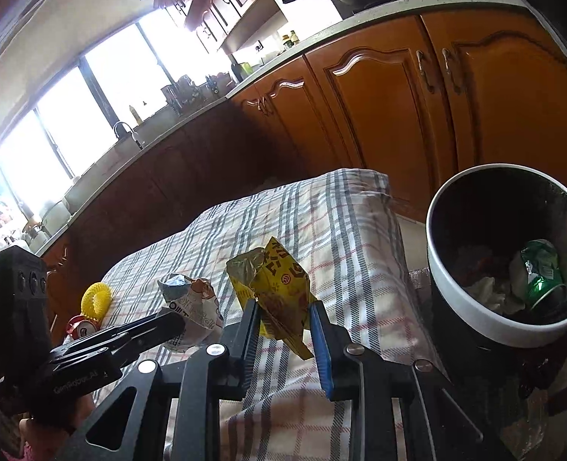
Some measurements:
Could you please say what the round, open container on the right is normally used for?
Holding rubbish
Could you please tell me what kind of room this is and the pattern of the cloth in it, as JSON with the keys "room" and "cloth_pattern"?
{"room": "kitchen", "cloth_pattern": "checked"}
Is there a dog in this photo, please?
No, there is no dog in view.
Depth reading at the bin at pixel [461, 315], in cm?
~12.5 cm
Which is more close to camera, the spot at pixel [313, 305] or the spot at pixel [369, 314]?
the spot at pixel [313, 305]
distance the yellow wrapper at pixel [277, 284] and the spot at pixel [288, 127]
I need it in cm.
~110.1 cm
